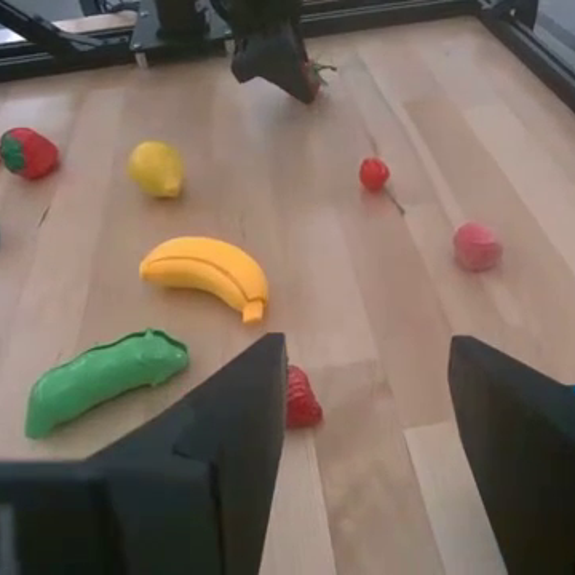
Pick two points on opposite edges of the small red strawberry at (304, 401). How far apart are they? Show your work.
Actual size ≈ 3.0 cm
Opposite edges: (304, 372), (304, 427)
Apparent size = 427 - 372 = 55 px
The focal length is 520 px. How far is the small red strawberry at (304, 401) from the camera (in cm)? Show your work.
Depth = focal length * actual size / apparent size = 520 * 3.0 / 55 = 28.4 cm
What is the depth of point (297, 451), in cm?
27.4
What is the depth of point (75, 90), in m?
0.595
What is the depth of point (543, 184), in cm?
41.5
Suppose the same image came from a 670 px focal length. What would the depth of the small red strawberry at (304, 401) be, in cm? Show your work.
Depth = focal length * actual size / apparent size = 670 * 3.0 / 55 = 36.5 cm
